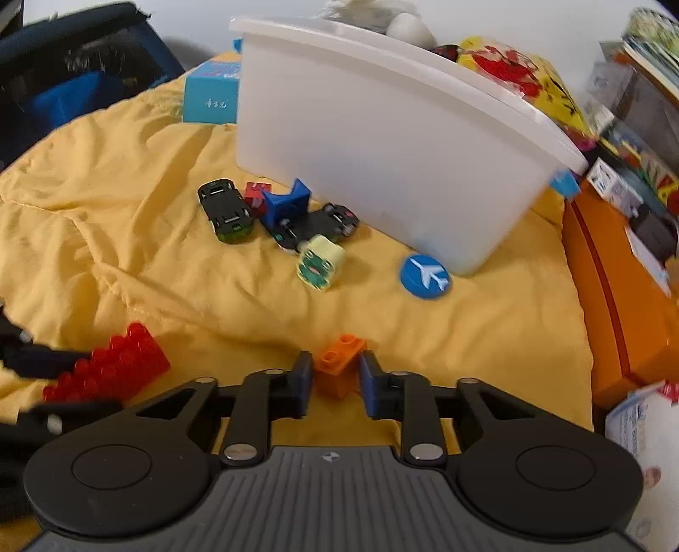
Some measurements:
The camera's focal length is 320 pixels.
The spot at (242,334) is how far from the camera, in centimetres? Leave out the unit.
16.7
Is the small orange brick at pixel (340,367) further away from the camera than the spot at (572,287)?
No
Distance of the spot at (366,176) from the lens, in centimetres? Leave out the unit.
22.2
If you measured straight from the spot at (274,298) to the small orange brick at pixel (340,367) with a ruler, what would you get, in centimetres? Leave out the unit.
6.7
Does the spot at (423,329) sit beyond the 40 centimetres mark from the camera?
No
